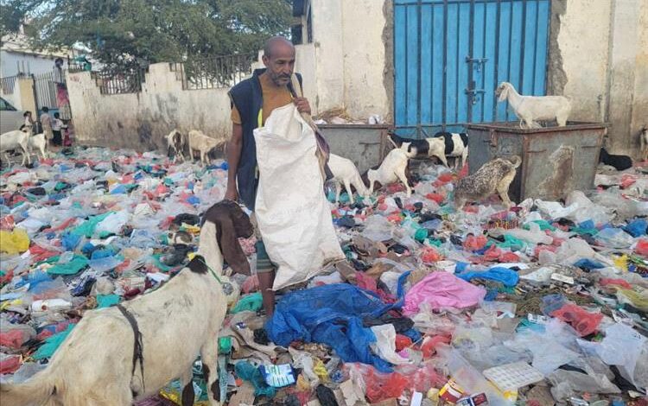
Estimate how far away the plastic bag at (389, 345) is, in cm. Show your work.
Endpoints: (377, 325), (396, 365)
Real size ≈ 26.4 cm
Apparent size = √((396 − 377)² + (365 − 325)²) = 44 px
Focal length ≈ 520 px
Distance = focal length × real size ÷ apparent size = 520 × 26.4 ÷ 44 = 312.0 cm
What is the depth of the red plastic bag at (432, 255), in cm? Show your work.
Endpoints: (420, 256), (442, 256)
Real size ≈ 19.8 cm
Apparent size = 442 − 420 = 22 px
Distance = focal length × real size ÷ apparent size = 520 × 19.8 ÷ 22 = 468.0 cm
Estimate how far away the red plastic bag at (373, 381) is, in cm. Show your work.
Endpoints: (346, 371), (410, 386)
Real size ≈ 36.2 cm
Apparent size = √((410 − 346)² + (386 − 371)²) = 66 px
Distance = focal length × real size ÷ apparent size = 520 × 36.2 ÷ 66 = 285.2 cm
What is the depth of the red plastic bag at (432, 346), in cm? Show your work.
Endpoints: (423, 357), (449, 336)
Real size ≈ 21.0 cm
Apparent size = √((449 − 423)² + (357 − 336)²) = 33 px
Distance = focal length × real size ÷ apparent size = 520 × 21.0 ÷ 33 = 330.9 cm
